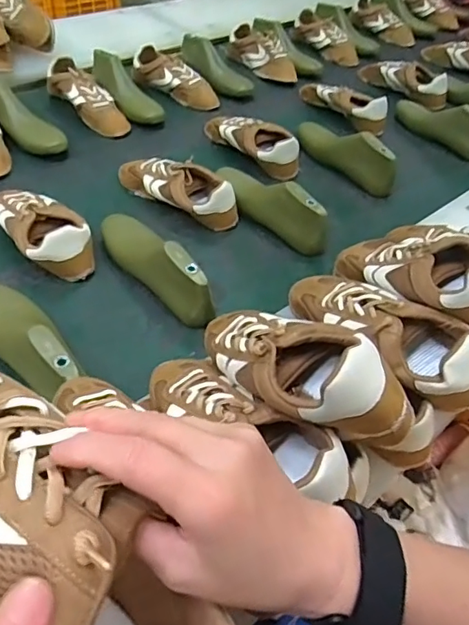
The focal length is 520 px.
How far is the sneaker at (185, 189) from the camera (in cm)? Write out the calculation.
Opposite edges: (121, 166), (238, 220)
True span parallel to the image plane ≈ 22.4 cm
Span in pixels = √((238 − 121)² + (220 − 166)²) = 129 px
Depth = focal length × true span ÷ span in pixels = 520 × 22.4 ÷ 129 = 90.3 cm
